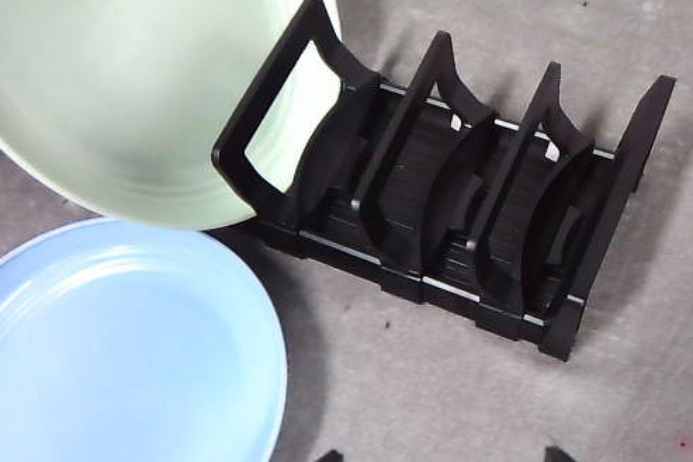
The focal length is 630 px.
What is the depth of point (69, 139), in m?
0.29
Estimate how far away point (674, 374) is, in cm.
31.5
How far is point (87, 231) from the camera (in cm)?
34.3
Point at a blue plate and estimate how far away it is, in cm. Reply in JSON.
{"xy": [134, 354], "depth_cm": 34.0}
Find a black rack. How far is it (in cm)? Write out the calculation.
Pixel: (480, 215)
Edges: (254, 78), (617, 218)
Span in pixels = sqrt((617 - 254)**2 + (218 - 78)**2) = 389 px
True span ~ 18.0 cm
Distance from the camera = focal length * true span / span in pixels = 630 * 18.0 / 389 = 29.2 cm
